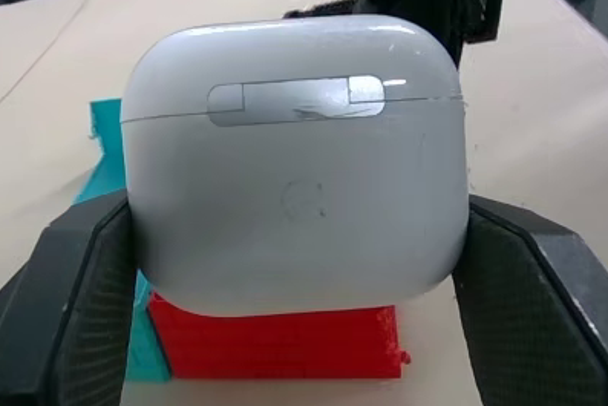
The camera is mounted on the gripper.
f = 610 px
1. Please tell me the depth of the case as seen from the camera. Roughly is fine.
about 9 centimetres
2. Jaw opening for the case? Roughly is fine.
about 5 centimetres
